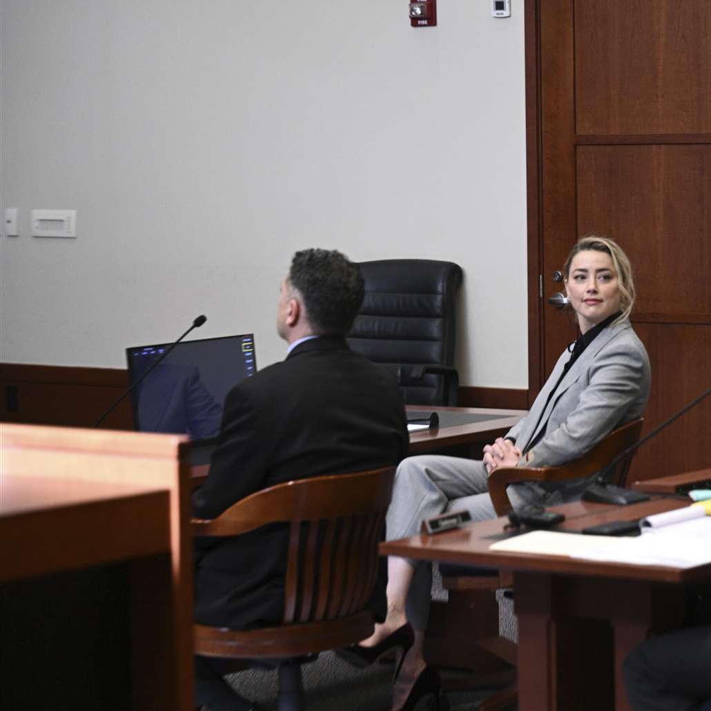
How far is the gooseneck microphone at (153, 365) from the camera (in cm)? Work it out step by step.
Opposite edges: (93, 424), (205, 315)
True size parallel to the image plane ≈ 40.1 cm
Apparent size = √((205 − 93)² + (424 − 315)²) = 156 px
Focal length ≈ 2880 px
Depth = focal length × true size ÷ apparent size = 2880 × 40.1 ÷ 156 = 740.3 cm
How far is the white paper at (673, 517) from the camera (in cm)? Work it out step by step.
Opposite edges: (641, 525), (704, 509)
True size parallel to the image plane ≈ 12.4 cm
Apparent size = √((704 − 641)² + (525 − 509)²) = 65 px
Depth = focal length × true size ÷ apparent size = 2880 × 12.4 ÷ 65 = 549.4 cm
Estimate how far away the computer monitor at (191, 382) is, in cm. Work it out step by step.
Opposite edges: (127, 369), (256, 369)
True size parallel to the image plane ≈ 33.5 cm
Apparent size = 256 − 127 = 129 px
Depth = focal length × true size ÷ apparent size = 2880 × 33.5 ÷ 129 = 747.9 cm
